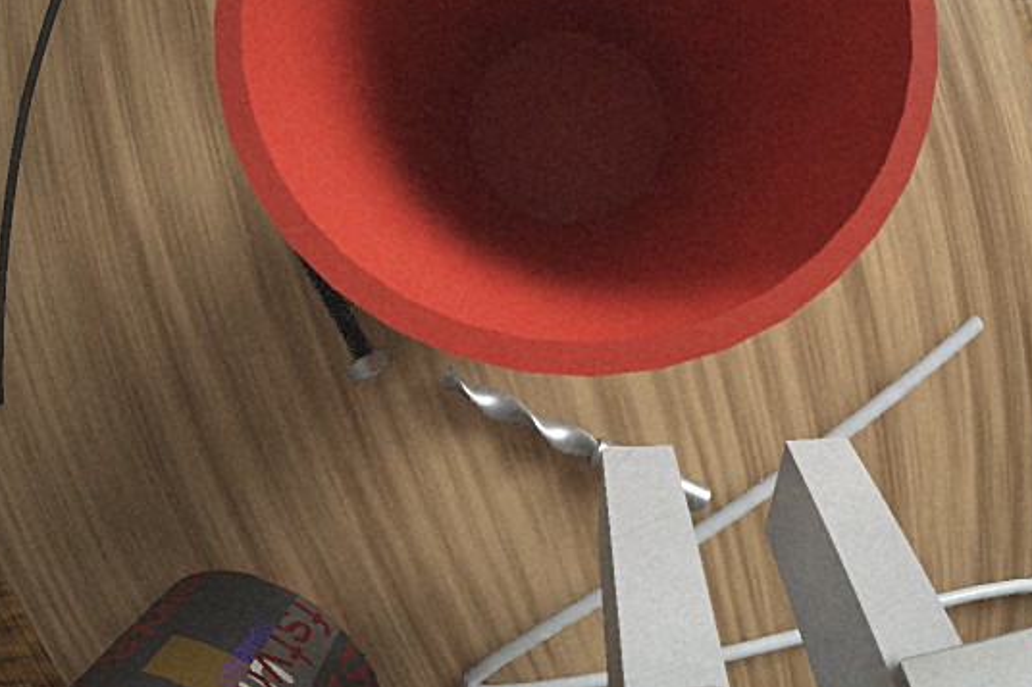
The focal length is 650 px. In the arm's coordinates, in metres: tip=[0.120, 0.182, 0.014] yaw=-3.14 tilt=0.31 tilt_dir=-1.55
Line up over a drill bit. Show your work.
Drill bit: at (553, 430)
Where the gripper would land: (675, 414)
Offset right in the picture ≈ -0.028 m
Offset up in the picture ≈ -0.001 m
Picture right, in the arm's axes = (cos(yaw), sin(yaw)) = (cos(-3.14), sin(-3.14)) = (-1.000, -0.002)
Picture up, in the arm's axes = (-sin(yaw), cos(yaw)) = (0.002, -1.000)
Move = offset right × picture right + offset up × picture up = -0.028 × (-1.000, -0.002) + (-0.001) × (0.002, -1.000) = (0.028, 0.001) m
Goal = tip + move = (0.120, 0.182) + (0.028, 0.001) = (0.148, 0.183) m
Distance to move = √(0.028² + 0.001²) = 0.028 m
Already lined up (within 0.02 m)? 0.028 ≥ 0.02, so no
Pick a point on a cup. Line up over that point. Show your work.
Cup: at (576, 91)
Where the gripper would land: (675, 414)
Offset right in the picture ≈ -0.023 m
Offset up in the picture ≈ 0.072 m
Picture right, in the arm's axes = (cos(yaw), sin(yaw)) = (cos(-3.14), sin(-3.14)) = (-1.000, -0.002)
Picture up, in the arm's axes = (-sin(yaw), cos(yaw)) = (0.002, -1.000)
Move = offset right × picture right + offset up × picture up = -0.023 × (-1.000, -0.002) + 0.072 × (0.002, -1.000) = (0.023, -0.072) m
Goal = tip + move = (0.120, 0.182) + (0.023, -0.072) = (0.143, 0.110) m
Distance to move = √(0.023² + (-0.072)²) = 0.076 m
Already lined up (within 0.02 m)? 0.076 ≥ 0.02, so no
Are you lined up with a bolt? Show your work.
Bolt: at (349, 330)
Where the gripper would land: (675, 414)
Offset right in the picture ≈ -0.072 m
Offset up in the picture ≈ 0.021 m
Picture right, in the arm's axes = (cos(yaw), sin(yaw)) = (cos(-3.14), sin(-3.14)) = (-1.000, -0.002)
Picture up, in the arm's axes = (-sin(yaw), cos(yaw)) = (0.002, -1.000)
Move = offset right × picture right + offset up × picture up = -0.072 × (-1.000, -0.002) + 0.021 × (0.002, -1.000) = (0.072, -0.021) m
Goal = tip + move = (0.120, 0.182) + (0.072, -0.021) = (0.192, 0.161) m
Distance to move = √(0.072² + (-0.021)²) = 0.075 m
Lined up (within 0.02 m)? 0.075 ≥ 0.02, so no
